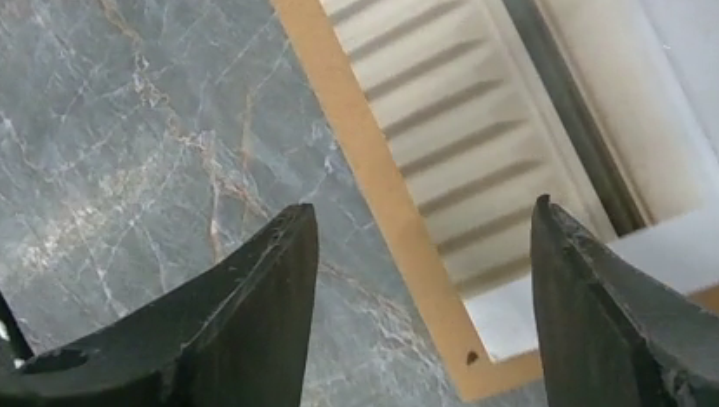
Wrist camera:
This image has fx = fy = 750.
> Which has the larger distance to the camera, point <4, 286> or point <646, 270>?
point <4, 286>
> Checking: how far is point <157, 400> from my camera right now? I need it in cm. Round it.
7 centimetres
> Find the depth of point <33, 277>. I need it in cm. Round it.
25 centimetres
